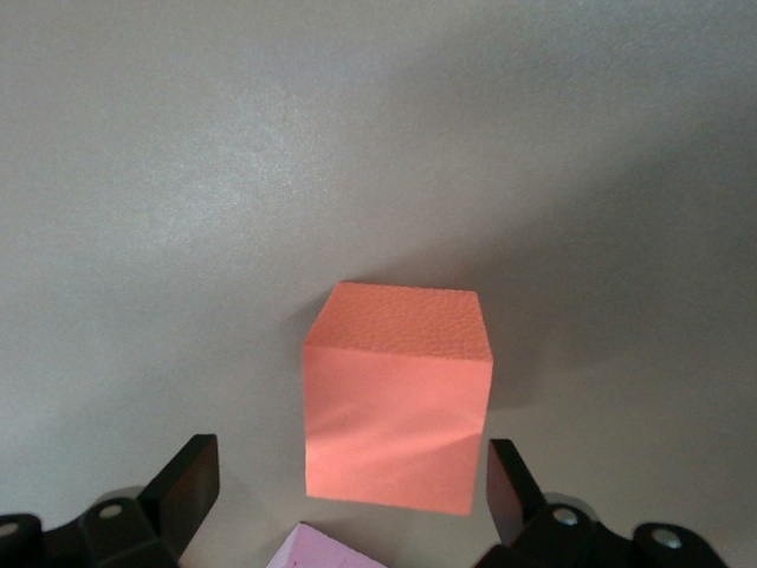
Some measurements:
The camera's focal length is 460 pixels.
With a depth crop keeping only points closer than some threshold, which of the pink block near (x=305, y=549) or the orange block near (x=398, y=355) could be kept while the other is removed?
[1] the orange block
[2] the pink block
[1] the orange block
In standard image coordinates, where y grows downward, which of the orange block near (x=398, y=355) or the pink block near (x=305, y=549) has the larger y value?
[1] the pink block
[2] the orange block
[1] the pink block
